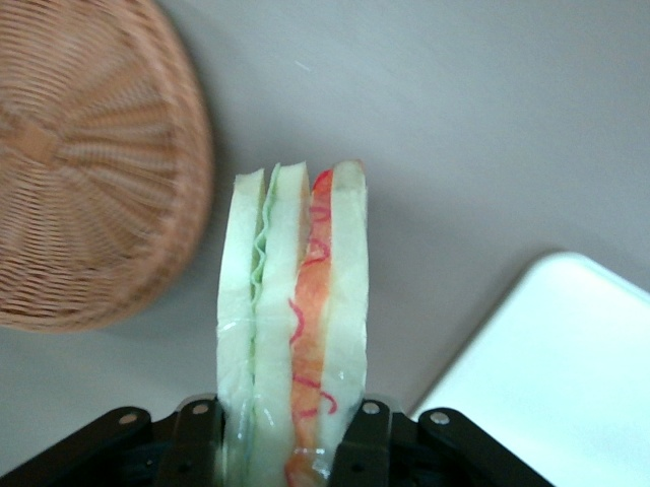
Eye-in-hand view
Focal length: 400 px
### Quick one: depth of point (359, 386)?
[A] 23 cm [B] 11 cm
B

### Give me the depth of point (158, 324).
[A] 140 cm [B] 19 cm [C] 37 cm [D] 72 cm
C

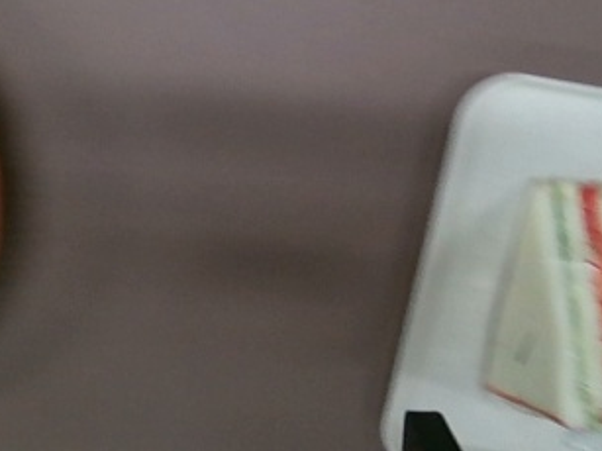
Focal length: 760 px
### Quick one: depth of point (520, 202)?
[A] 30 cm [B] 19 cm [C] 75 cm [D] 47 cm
D

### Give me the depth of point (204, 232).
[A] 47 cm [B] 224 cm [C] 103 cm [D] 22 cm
A

